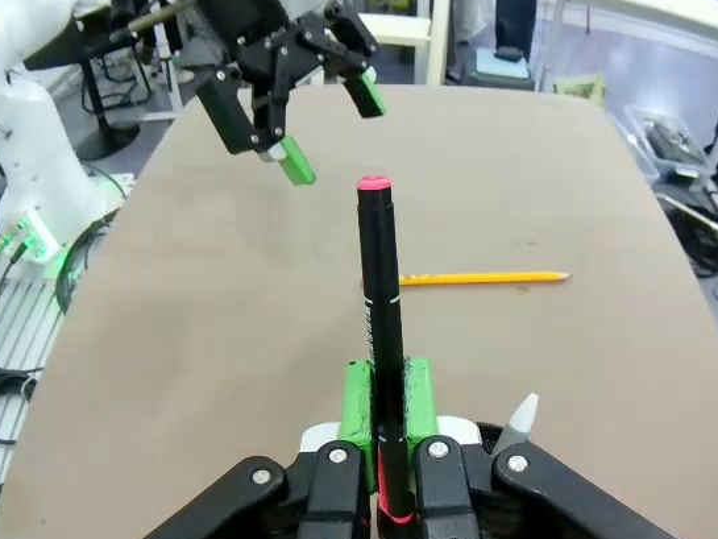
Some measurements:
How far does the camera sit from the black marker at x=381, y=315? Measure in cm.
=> about 12.2 cm
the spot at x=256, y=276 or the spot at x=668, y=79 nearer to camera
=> the spot at x=256, y=276
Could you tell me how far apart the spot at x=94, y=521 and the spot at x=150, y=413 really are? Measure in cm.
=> about 9.1 cm
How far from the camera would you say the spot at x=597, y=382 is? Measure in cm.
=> about 31.8 cm
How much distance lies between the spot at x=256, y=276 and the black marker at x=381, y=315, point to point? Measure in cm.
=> about 29.2 cm
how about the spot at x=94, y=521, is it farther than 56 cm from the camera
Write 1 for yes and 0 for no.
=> 0
